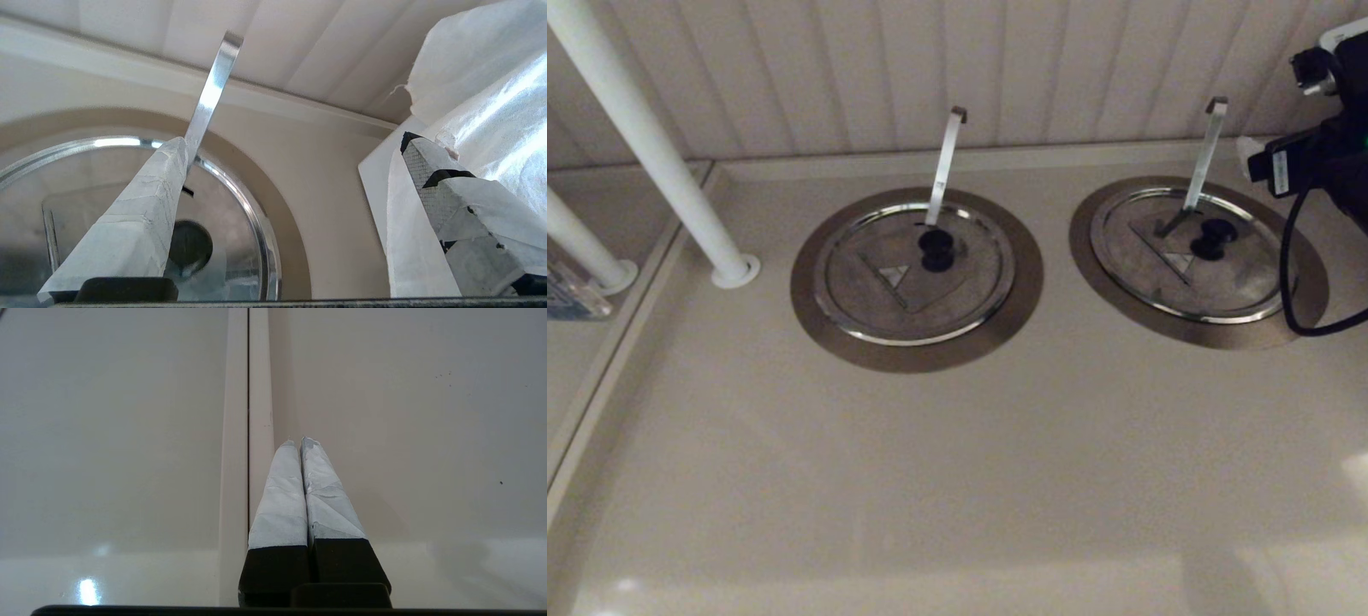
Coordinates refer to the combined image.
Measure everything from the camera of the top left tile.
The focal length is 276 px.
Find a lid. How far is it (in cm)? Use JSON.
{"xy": [231, 231], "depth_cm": 26.1}
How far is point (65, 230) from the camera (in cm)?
20.1
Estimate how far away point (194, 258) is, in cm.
22.3
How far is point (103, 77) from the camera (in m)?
0.28
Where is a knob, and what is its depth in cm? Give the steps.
Position in the image: (191, 246)
Edge pixels: (186, 276), (196, 222)
Size in the image = sqrt((196 - 186)^2 + (276 - 222)^2) = 55 px
Physical size ≈ 4.4 cm
Distance from the camera = focal length * physical size / size in the image = 276 * 4.4 / 55 = 22.1 cm
